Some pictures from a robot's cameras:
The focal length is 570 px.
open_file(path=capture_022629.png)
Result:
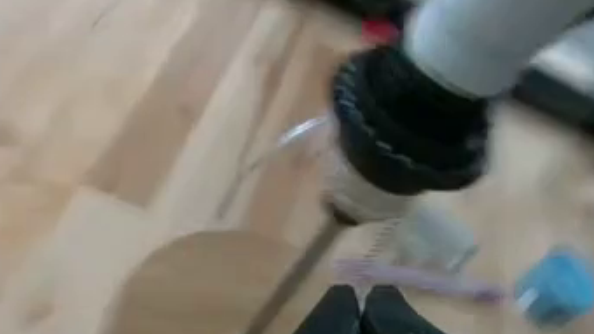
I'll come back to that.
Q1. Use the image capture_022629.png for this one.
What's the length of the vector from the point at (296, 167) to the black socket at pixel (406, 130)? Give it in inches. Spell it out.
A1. nine inches

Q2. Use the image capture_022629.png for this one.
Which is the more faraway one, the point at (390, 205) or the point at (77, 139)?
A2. the point at (77, 139)

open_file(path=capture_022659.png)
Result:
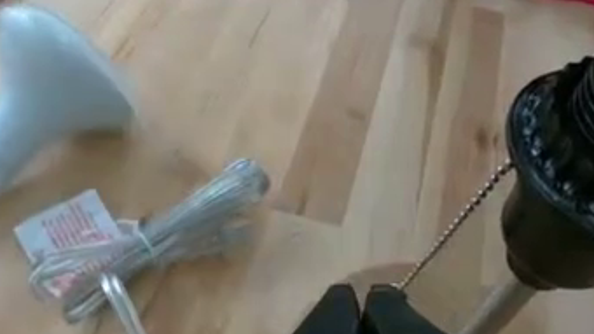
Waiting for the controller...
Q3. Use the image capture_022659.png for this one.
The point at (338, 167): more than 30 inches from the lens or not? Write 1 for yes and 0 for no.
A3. 0

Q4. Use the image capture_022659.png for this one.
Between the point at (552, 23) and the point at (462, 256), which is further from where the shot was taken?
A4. the point at (552, 23)

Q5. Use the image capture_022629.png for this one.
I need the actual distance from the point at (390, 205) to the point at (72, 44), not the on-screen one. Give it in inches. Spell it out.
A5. twelve inches

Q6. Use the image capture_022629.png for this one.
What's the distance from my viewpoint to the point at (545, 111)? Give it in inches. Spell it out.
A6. twenty-four inches

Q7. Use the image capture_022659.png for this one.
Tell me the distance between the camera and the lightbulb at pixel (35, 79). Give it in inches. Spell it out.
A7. thirteen inches

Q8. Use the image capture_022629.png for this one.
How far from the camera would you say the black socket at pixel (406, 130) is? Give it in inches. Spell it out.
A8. eight inches

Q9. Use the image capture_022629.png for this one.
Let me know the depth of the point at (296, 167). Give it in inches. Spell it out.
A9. seventeen inches

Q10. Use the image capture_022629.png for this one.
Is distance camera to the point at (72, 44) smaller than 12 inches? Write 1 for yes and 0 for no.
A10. 0

